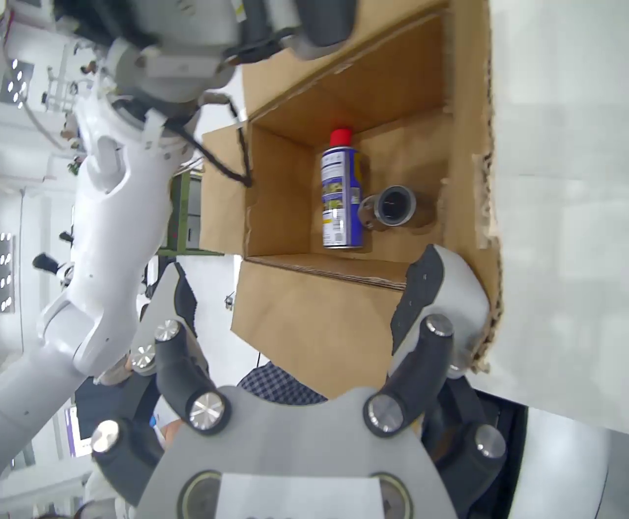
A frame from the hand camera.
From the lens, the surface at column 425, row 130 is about thirteen inches away.
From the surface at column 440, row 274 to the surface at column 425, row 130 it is thirteen inches.
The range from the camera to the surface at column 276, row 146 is sixteen inches.
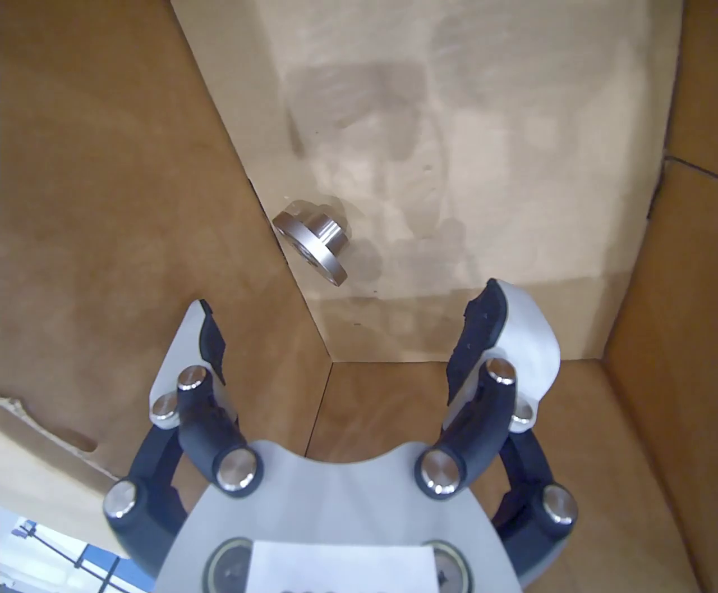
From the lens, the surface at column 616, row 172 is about five inches away.
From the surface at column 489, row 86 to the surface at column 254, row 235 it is six inches.
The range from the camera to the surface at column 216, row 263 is five inches.
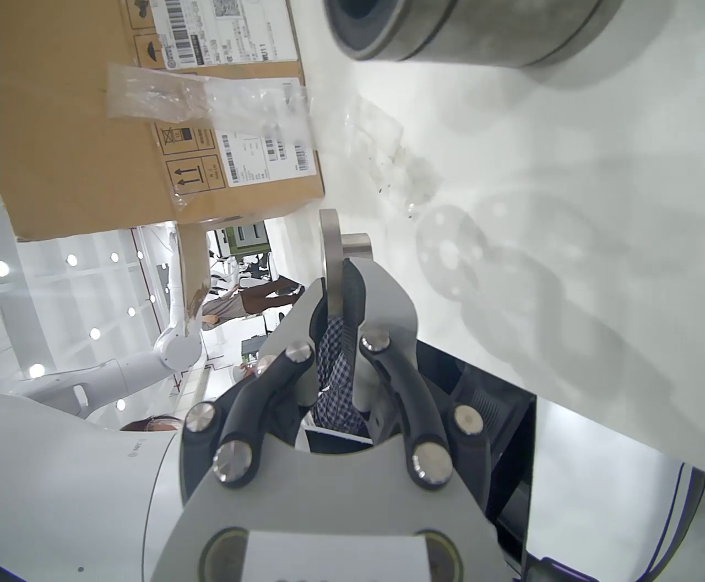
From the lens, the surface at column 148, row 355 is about twenty-five inches away.
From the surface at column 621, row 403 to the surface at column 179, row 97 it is fourteen inches.
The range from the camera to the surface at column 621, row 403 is three inches.
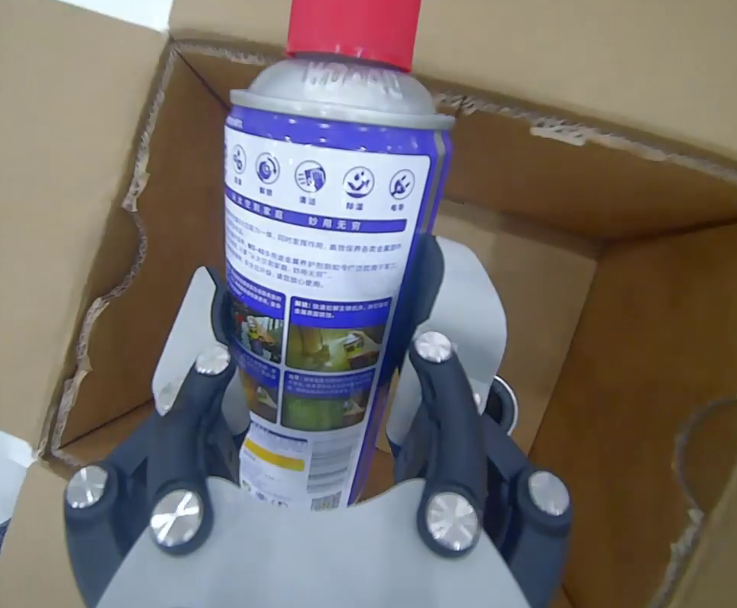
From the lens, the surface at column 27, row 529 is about seven inches away.
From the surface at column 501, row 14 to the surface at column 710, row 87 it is three inches.
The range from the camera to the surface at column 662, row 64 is five inches.
